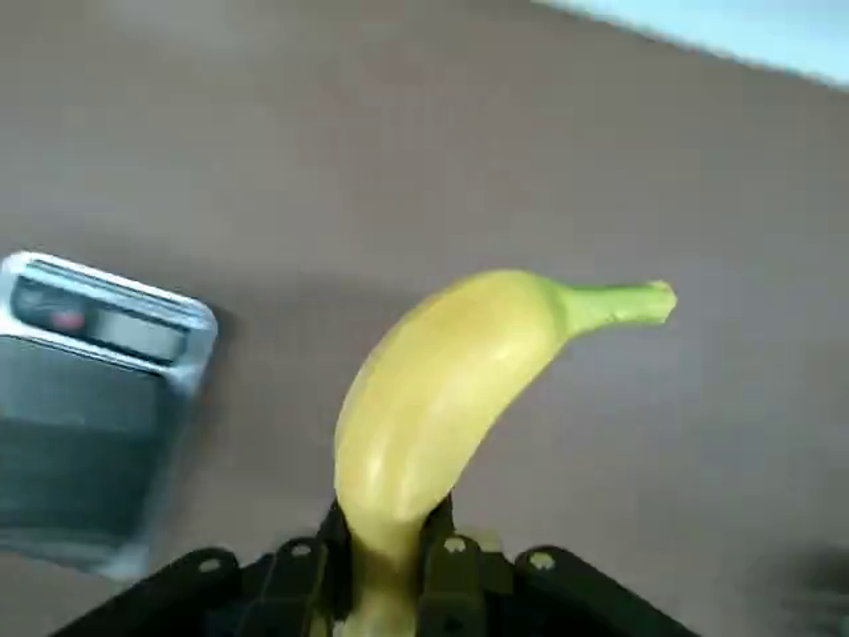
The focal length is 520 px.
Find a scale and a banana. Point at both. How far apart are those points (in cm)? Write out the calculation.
Scale: pixel (104, 352), depth ≈ 36.1 cm
Banana: pixel (429, 392), depth ≈ 11.8 cm
Gap across the image ≈ 22.9 cm
Depth gap = 36.1 − 11.8 = 24.3 cm
Straight-line distance = √(gap across the image² + depth gap²) = √(22.9² + 24.3²) = 33.4 cm
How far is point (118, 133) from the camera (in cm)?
38.8
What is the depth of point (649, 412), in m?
0.396
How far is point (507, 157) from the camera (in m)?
0.396
